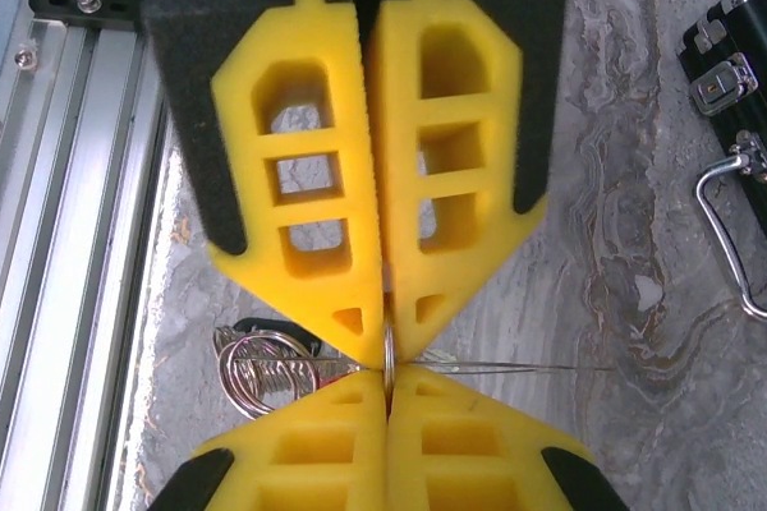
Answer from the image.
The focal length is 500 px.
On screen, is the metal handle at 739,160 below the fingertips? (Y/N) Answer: N
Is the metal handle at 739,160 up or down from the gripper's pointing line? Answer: down
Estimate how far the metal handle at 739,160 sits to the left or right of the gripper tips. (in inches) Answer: 8.7 inches right
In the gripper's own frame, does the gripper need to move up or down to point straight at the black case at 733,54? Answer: up
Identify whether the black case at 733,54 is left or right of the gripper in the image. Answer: right
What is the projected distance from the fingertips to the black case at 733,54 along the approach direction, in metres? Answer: 0.247 metres
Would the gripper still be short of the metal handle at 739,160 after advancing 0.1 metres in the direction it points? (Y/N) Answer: Y
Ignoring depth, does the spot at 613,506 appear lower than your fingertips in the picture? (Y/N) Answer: Y
